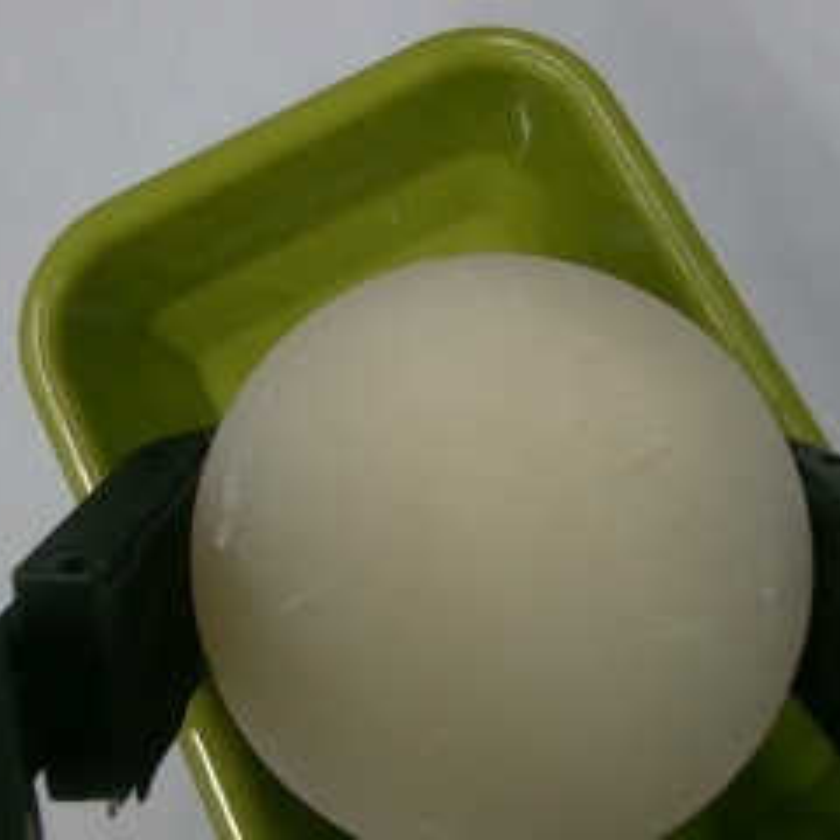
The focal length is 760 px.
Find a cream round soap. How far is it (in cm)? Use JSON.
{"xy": [505, 558], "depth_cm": 6.6}
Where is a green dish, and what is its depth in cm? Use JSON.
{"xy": [470, 148], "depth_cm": 12.2}
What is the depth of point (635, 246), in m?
0.106
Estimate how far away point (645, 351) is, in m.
0.071
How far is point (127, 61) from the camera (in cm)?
15.5
